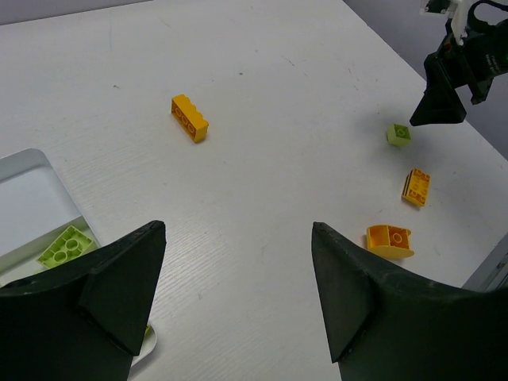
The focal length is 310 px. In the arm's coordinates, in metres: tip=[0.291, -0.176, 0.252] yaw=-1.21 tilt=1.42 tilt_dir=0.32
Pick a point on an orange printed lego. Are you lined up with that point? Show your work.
Orange printed lego: at (184, 111)
Where the gripper would land if lowered straight down: (190, 312)
Error right in the image ~ -0.037 m
Error up in the image ~ 0.258 m
Image right, in the arm's axes = (cos(yaw), sin(yaw)) = (cos(-1.21), sin(-1.21)) = (0.353, -0.936)
Image up, in the arm's axes = (-sin(yaw), cos(yaw)) = (0.936, 0.353)
Move = error right * image right + error up * image up = -0.037 * (0.353, -0.936) + 0.258 * (0.936, 0.353) = (0.228, 0.126) m
Goal = tip + move = (0.291, -0.176) + (0.228, 0.126) = (0.519, -0.050) m
Length of the move = sqrt(0.228**2 + 0.126**2) = 0.260 m
Lined up (within 0.02 m)? 0.260 >= 0.02, so no
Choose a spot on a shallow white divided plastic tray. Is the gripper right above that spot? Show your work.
Shallow white divided plastic tray: at (37, 206)
Where the gripper would land if lowered straight down: (190, 312)
Error right in the image ~ -0.187 m
Error up in the image ~ 0.105 m
Image right, in the arm's axes = (cos(yaw), sin(yaw)) = (cos(-1.21), sin(-1.21)) = (0.353, -0.936)
Image up, in the arm's axes = (-sin(yaw), cos(yaw)) = (0.936, 0.353)
Move = error right * image right + error up * image up = -0.187 * (0.353, -0.936) + 0.105 * (0.936, 0.353) = (0.032, 0.212) m
Goal = tip + move = (0.291, -0.176) + (0.032, 0.212) = (0.323, 0.036) m
Length of the move = sqrt(0.032**2 + 0.212**2) = 0.214 m
Lined up (within 0.02 m)? 0.214 >= 0.02, so no
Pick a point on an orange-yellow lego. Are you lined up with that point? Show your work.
Orange-yellow lego: at (386, 241)
Where the gripper would land if lowered straight down: (190, 312)
Error right in the image ~ 0.244 m
Error up in the image ~ 0.093 m
Image right, in the arm's axes = (cos(yaw), sin(yaw)) = (cos(-1.21), sin(-1.21)) = (0.353, -0.936)
Image up, in the arm's axes = (-sin(yaw), cos(yaw)) = (0.936, 0.353)
Move = error right * image right + error up * image up = 0.244 * (0.353, -0.936) + 0.093 * (0.936, 0.353) = (0.173, -0.196) m
Goal = tip + move = (0.291, -0.176) + (0.173, -0.196) = (0.464, -0.372) m
Length of the move = sqrt(0.173**2 + (-0.196)**2) = 0.261 m
Lined up (within 0.02 m)? 0.261 >= 0.02, so no
